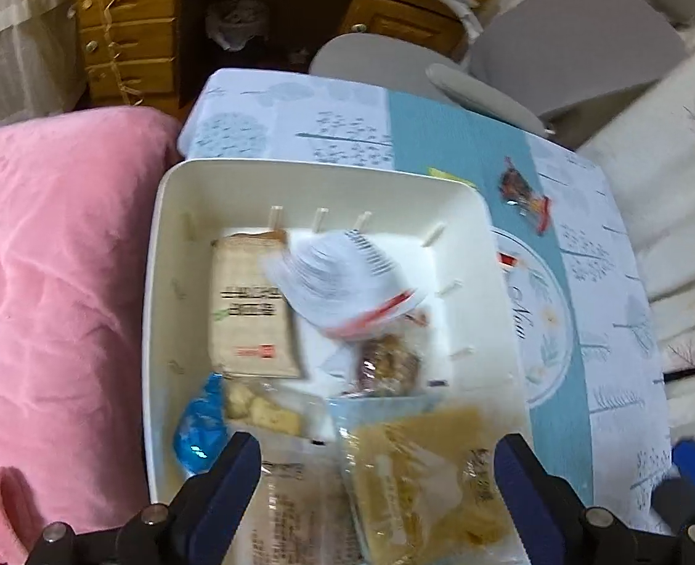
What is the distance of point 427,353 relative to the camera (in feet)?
1.042

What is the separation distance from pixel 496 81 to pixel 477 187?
20.10 inches

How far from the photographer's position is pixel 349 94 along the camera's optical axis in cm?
43.1

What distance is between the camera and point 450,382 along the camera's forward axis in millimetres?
312

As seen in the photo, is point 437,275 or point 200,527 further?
point 437,275

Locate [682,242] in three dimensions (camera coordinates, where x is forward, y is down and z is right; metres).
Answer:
(0.410, -0.088, 0.506)

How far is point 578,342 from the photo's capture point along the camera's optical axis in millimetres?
384

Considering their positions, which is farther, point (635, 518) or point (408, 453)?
point (635, 518)

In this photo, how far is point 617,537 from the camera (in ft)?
0.165

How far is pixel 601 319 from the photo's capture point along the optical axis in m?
0.412

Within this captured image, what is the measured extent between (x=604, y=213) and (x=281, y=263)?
526mm

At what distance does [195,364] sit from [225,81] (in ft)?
1.080

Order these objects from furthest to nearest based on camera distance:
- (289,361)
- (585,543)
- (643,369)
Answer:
(643,369)
(289,361)
(585,543)

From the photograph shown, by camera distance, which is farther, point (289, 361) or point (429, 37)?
point (429, 37)

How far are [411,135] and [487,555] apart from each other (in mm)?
431

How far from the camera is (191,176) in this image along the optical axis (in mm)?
242

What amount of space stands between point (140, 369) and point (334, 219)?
0.355 meters

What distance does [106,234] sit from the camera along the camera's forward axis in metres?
0.430

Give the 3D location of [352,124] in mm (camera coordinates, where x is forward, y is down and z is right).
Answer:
(410, -182, 3)

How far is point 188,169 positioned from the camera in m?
0.237

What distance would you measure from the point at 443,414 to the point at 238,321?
160 mm

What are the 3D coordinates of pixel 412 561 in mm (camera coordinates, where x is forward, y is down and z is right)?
(184, 169, 38)

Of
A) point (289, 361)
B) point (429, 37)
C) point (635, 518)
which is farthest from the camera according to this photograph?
point (429, 37)
